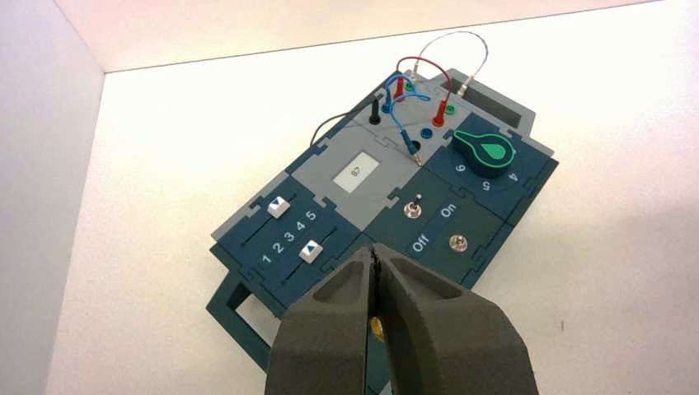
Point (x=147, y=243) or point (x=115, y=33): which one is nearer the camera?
point (x=147, y=243)
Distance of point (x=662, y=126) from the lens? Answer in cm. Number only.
49.7
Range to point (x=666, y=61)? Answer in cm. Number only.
55.5
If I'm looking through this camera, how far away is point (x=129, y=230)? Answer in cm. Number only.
45.1
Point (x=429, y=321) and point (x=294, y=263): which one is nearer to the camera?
point (x=429, y=321)
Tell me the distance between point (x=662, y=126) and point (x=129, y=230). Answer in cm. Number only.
73.6
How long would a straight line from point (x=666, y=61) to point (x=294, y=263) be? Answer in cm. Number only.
65.4
